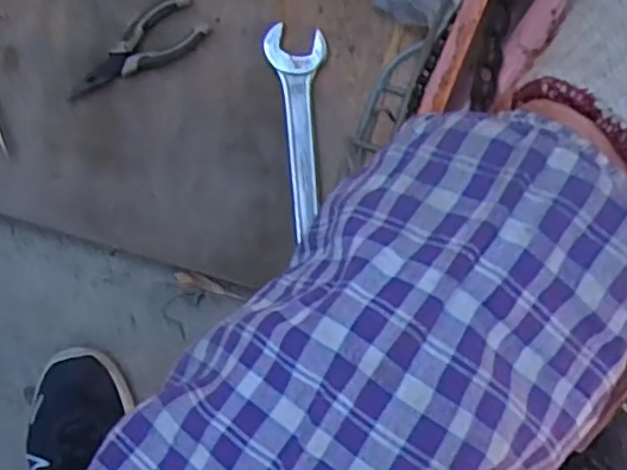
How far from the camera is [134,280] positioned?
0.68 m

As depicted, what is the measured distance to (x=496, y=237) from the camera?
0.17 m

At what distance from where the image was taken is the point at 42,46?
0.66 meters

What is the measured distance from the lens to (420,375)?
15.7cm

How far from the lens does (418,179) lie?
0.18 meters

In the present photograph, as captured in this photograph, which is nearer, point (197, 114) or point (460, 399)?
point (460, 399)

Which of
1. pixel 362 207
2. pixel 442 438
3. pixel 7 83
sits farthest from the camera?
pixel 7 83

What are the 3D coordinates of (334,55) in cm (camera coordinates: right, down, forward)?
(2.0, -18.3, 70.1)

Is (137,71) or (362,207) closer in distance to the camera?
(362,207)

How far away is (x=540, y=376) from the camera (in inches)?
6.76

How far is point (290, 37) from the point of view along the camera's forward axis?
69.1 cm

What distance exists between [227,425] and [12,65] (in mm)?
605

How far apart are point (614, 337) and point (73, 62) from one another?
612 millimetres

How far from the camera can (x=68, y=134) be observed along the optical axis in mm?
665

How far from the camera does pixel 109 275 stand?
0.68 metres

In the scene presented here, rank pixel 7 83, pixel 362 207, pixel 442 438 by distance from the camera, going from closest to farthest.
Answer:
1. pixel 442 438
2. pixel 362 207
3. pixel 7 83

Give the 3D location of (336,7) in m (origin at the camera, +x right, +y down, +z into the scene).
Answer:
(0.022, -0.230, 0.699)

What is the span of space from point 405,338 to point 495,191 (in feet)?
0.15

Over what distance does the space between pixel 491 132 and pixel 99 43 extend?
0.57m

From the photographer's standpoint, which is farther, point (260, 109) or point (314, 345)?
point (260, 109)

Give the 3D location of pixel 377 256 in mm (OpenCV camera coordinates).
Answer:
(16, 6, 171)

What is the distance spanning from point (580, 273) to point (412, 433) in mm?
58

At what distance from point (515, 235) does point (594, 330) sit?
0.03 metres
